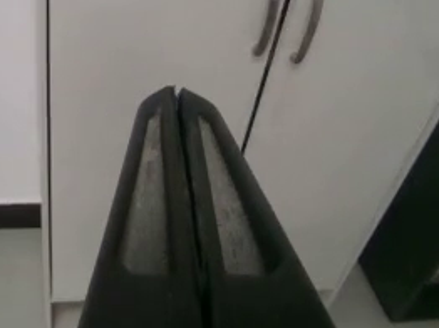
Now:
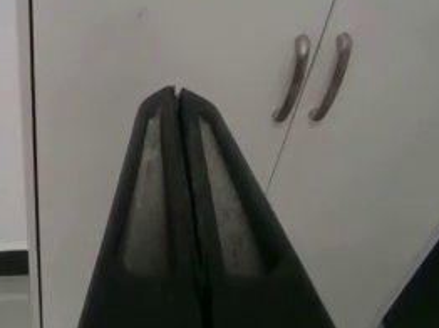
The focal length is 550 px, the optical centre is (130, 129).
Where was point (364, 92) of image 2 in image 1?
[331, 32]
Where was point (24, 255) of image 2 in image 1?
[37, 208]
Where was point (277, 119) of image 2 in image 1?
[255, 54]
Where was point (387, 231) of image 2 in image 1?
[359, 168]
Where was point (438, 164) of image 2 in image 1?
[400, 103]
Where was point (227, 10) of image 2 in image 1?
out of view
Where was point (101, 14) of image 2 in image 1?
out of view
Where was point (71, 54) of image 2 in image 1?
out of view
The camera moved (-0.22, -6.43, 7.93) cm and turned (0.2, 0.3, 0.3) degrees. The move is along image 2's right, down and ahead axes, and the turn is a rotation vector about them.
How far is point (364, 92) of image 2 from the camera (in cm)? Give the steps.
In image 1: (331, 32)
Lens distortion: small
Without the rotation = (331, 32) rotated by (-0.2, -0.3, -0.3) degrees = (327, 33)
Shift in y = 33 - 92 = -59 px
Pixels from centre = 33 - 129 = -96 px
Depth = (focal length * move down - pixels from centre * move ahead) / shift = (550 * (-6.43) - (-96) * 7.93) / (-59) = (-3536.5 - (-761.28)) / (-59) = -2775.22 / (-59) = 47.0 cm
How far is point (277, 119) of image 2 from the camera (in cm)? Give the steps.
In image 1: (255, 54)
Lens distortion: small
Without the rotation = (255, 54) rotated by (-0.2, -0.3, -0.3) degrees = (252, 55)
Shift in y = 55 - 119 = -64 px
Pixels from centre = 55 - 129 = -74 px
Depth = (focal length * move down - pixels from centre * move ahead) / shift = (550 * (-6.43) - (-74) * 7.93) / (-64) = (-3536.5 - (-586.82)) / (-64) = -2949.68 / (-64) = 46.1 cm
